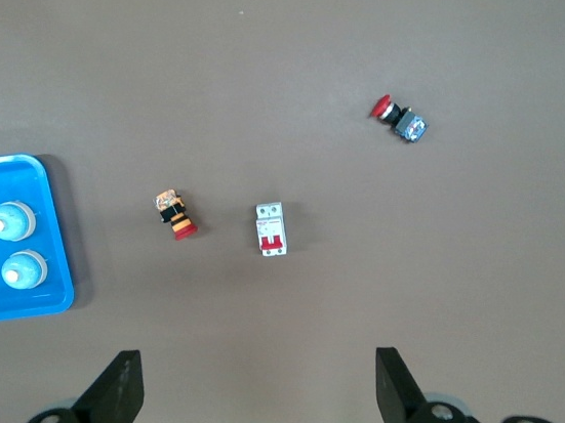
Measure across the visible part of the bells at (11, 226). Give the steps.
Physical size ≈ 6.2 cm
Endpoints: (11, 202), (11, 241)
Apparent size = 241 − 202 = 39 px
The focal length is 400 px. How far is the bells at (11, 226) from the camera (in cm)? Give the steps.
Depth = focal length × physical size ÷ apparent size = 400 × 6.2 ÷ 39 = 63.6 cm
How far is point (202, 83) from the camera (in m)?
0.608
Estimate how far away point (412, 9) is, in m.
0.579
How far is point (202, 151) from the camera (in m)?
0.625
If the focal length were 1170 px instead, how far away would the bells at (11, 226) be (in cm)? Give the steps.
Depth = focal length × physical size ÷ apparent size = 1170 × 6.2 ÷ 39 = 186.0 cm
